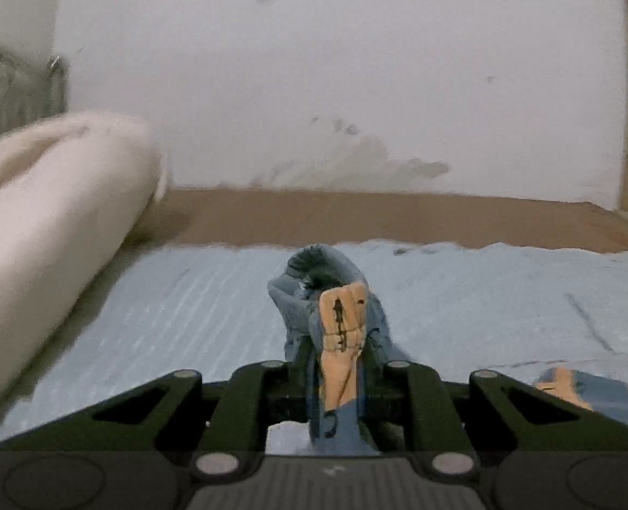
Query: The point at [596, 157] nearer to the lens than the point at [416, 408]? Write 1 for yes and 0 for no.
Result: 0
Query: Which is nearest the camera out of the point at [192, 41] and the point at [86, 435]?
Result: point at [86, 435]
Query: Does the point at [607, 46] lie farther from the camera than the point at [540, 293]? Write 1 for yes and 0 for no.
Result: 1
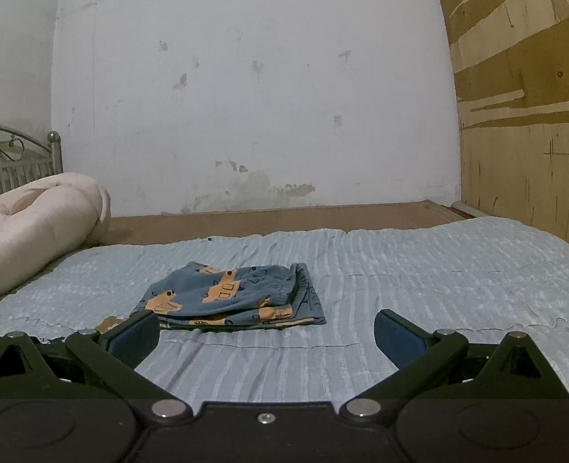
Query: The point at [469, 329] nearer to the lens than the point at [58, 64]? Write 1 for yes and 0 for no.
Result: 1
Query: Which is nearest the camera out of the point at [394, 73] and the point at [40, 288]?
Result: point at [40, 288]
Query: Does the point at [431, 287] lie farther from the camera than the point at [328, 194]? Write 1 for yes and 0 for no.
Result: 0
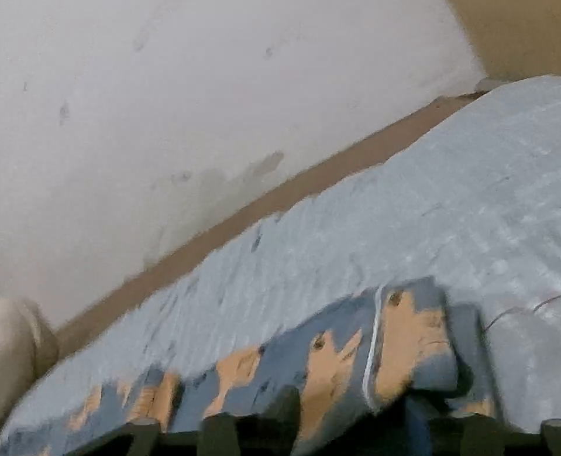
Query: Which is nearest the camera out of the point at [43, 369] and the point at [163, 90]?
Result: point at [43, 369]
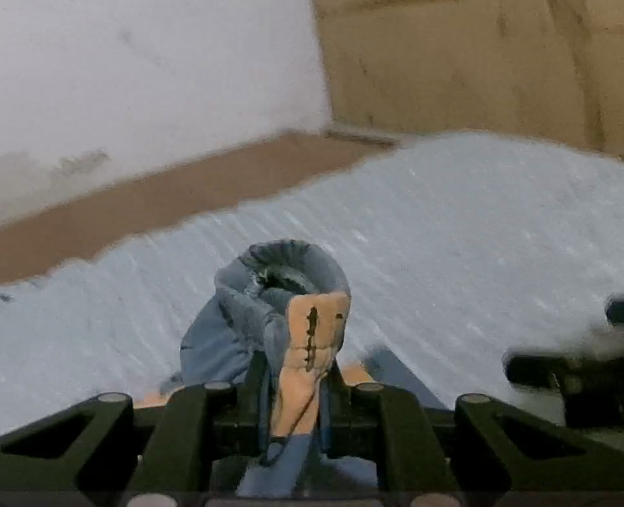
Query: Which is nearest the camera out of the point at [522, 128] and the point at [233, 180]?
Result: point at [522, 128]
